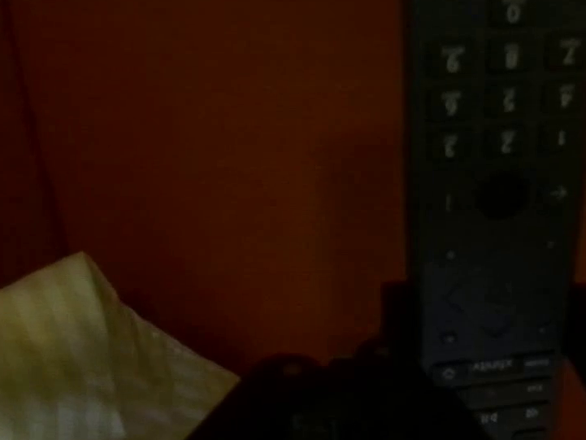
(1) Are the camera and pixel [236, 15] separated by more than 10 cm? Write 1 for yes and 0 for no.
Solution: 1
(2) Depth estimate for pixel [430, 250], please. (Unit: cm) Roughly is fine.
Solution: 14
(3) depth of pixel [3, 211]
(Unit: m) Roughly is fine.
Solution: 0.27
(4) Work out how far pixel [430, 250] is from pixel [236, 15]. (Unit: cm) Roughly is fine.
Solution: 16
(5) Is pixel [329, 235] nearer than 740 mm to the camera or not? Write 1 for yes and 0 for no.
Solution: 1
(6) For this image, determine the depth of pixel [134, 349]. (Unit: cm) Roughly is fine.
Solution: 23
